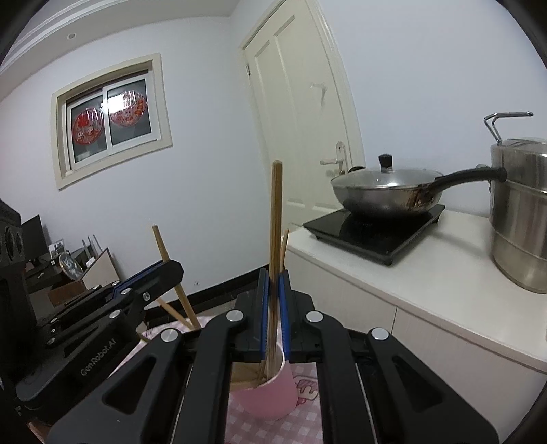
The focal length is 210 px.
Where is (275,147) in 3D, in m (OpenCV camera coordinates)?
(0.023, -0.533, 1.423)

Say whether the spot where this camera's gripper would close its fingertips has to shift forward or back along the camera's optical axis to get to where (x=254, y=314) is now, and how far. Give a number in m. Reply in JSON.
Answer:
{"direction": "back", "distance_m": 0.048}

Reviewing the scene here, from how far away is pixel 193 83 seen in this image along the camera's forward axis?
1.291 m

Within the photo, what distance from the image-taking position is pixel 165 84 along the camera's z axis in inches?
47.38

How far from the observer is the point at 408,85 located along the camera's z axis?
491 millimetres

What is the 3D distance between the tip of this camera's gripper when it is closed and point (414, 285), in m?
0.292

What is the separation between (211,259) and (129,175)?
91.7cm

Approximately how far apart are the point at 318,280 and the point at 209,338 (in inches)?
17.60

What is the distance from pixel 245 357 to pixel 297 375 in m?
0.264

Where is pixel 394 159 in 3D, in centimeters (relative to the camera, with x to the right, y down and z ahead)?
(45.9, -24.1, 67.6)

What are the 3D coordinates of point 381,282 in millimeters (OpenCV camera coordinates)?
(190, 103, 325)

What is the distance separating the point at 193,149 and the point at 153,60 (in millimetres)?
883

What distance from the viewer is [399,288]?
293 millimetres

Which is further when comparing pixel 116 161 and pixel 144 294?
pixel 116 161

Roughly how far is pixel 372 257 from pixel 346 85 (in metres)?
0.732

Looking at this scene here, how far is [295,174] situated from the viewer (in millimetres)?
1318

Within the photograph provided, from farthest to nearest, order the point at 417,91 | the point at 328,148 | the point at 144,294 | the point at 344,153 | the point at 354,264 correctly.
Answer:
the point at 328,148 > the point at 344,153 > the point at 417,91 > the point at 354,264 > the point at 144,294

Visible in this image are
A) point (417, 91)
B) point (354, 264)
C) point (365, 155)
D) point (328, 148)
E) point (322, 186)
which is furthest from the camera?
point (322, 186)

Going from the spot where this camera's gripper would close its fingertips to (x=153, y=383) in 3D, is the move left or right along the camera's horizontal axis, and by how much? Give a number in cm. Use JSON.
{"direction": "left", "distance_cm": 3.6}

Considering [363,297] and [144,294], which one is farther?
[363,297]

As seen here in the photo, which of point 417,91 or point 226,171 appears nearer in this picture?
point 417,91

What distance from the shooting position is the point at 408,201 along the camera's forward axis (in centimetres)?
36.4

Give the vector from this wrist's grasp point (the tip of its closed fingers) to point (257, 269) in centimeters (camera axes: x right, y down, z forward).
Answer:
(-12.4, 36.5, 168.7)

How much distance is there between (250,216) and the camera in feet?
5.571

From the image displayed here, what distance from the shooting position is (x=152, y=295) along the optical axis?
113 mm

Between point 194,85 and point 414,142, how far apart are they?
1.529 metres

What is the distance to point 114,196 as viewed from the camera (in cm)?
121.6
